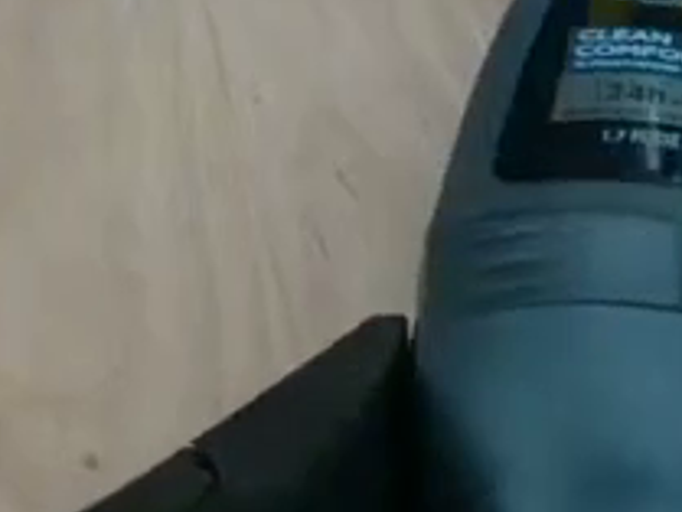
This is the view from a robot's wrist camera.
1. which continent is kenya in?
kenya is in africa.
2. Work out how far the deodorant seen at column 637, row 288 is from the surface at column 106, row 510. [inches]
1.7
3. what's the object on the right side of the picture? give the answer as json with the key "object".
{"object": "deodorant"}
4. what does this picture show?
a close-up of a grey deodorant with a dark label on a pale wooden surface, with a black gripper finger next to it.
